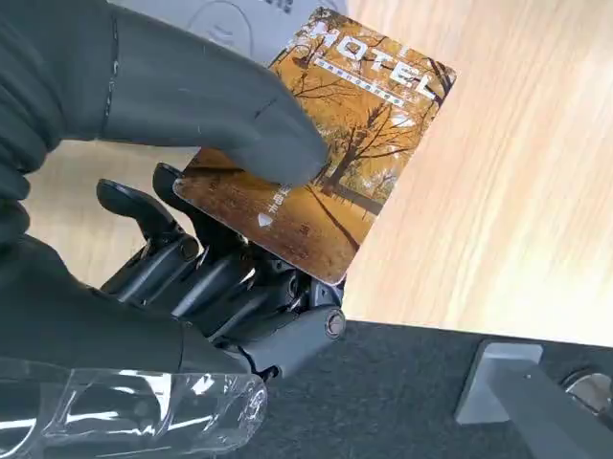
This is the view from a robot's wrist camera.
The camera is separated from the pale wooden table at (554, 172) by 11.4 inches.
In this image, the depth of the surface at (558, 143) is roughly 11.2 inches.
Relative to the camera, the surface at (481, 286) sits at a depth of 11.6 inches.
Compared with the surface at (65, 96), the surface at (547, 153) is farther from the lens by 8.1 inches.
